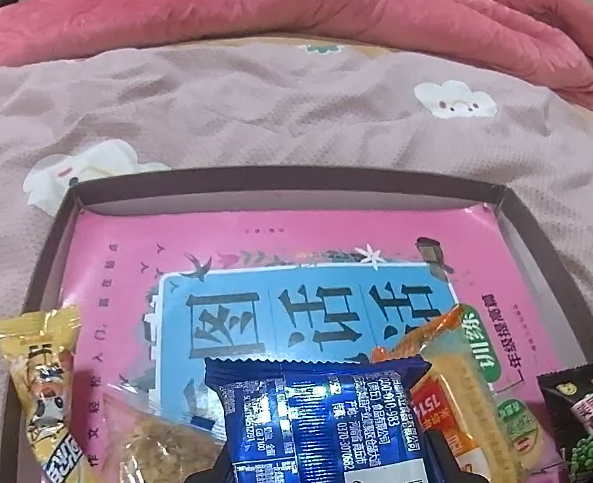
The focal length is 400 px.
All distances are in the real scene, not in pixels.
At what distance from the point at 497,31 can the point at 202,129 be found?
1.947ft

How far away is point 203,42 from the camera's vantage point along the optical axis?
0.544m

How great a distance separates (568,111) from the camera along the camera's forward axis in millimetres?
480

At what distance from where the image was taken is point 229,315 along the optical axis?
0.202 meters

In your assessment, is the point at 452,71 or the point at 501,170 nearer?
the point at 501,170

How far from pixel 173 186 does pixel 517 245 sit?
0.233 m

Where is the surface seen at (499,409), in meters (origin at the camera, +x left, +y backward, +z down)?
(-0.088, -0.148, 0.070)

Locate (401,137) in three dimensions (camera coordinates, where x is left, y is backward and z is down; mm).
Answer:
(-86, -330, -91)

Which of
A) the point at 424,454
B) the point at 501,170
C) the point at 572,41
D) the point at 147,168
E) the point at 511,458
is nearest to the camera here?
the point at 424,454

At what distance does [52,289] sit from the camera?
0.187m

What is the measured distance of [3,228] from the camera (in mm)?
217

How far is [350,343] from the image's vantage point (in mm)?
196

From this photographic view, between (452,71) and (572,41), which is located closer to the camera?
(452,71)

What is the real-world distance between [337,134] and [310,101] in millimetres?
48

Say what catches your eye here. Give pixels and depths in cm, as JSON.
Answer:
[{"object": "rolled pink quilt", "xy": [350, 9], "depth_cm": 58.4}, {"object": "dark shallow box", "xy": [284, 176], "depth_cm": 25.4}, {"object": "blue foil snack packet", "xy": [330, 449], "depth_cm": 9.0}, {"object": "orange biscuit packet", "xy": [471, 409], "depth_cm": 13.7}, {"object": "pink book", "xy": [284, 252], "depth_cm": 23.6}, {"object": "yellow packet", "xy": [45, 403], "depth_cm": 12.1}]

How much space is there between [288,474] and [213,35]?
1.996 ft

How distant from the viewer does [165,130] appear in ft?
1.021

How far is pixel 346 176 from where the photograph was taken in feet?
0.852
